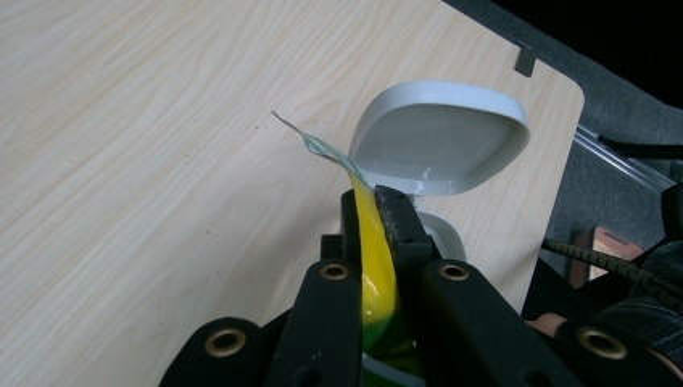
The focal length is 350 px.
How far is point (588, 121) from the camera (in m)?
1.244
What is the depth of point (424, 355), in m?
0.073
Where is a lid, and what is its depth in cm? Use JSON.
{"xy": [442, 133], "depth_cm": 15.8}
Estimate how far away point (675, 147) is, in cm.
108.3
